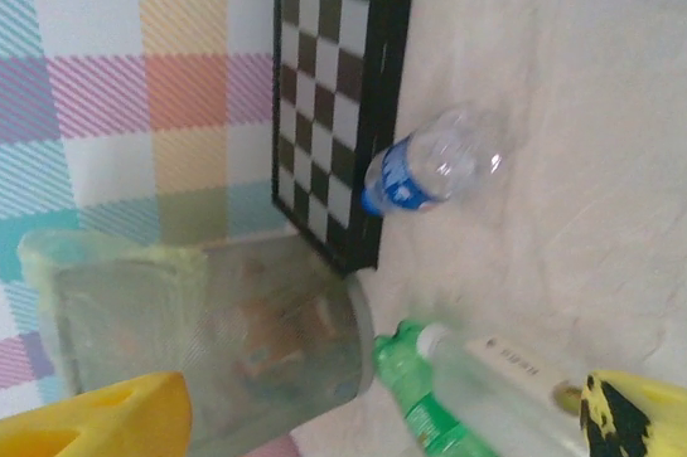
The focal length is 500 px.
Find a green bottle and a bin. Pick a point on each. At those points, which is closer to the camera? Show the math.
Green bottle: pixel (448, 427), depth ≈ 36.8 cm
Bin: pixel (206, 348), depth ≈ 44.9 cm
Compare the depths: 36.8 < 44.9
Closer: green bottle
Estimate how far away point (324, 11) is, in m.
0.427
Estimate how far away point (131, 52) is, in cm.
50.7
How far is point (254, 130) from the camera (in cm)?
62.8
